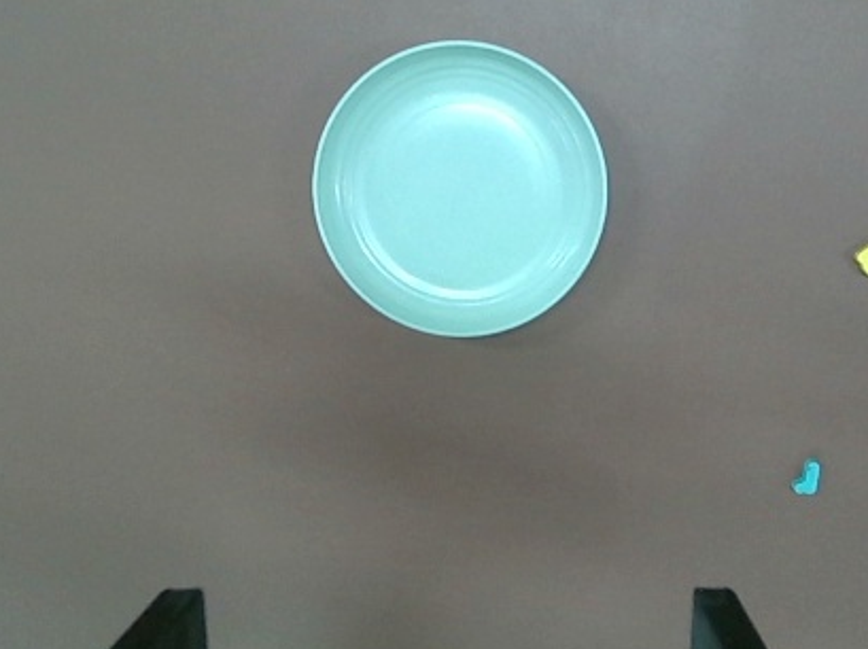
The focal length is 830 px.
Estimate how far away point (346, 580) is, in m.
0.640
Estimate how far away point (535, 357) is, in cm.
59.8
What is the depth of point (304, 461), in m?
0.622
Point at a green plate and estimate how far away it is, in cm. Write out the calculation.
Position in the image: (461, 191)
Endpoints: (328, 123), (590, 254)
Span in the image = √((590 - 328)² + (254 - 123)²) = 293 px
Real span ≈ 19.6 cm
Distance = focal length × real span / span in the image = 830 × 19.6 / 293 = 55.5 cm
